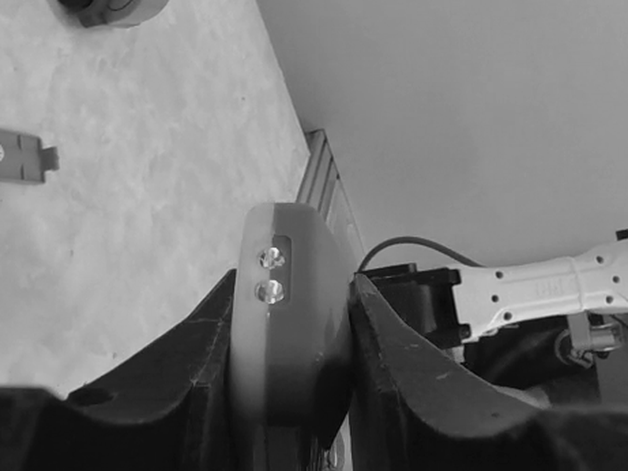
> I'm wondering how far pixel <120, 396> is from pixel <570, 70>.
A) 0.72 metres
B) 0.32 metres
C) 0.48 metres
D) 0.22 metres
A)
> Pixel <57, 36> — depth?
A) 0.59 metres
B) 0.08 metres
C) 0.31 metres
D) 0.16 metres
C)
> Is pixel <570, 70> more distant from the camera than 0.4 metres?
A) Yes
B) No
A)
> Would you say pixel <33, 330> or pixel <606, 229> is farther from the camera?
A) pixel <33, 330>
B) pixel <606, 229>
B)
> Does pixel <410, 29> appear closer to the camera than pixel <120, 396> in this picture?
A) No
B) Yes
A)
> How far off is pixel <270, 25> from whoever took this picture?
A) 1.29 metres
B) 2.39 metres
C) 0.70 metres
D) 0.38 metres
C)
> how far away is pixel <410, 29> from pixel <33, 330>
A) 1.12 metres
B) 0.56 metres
B)
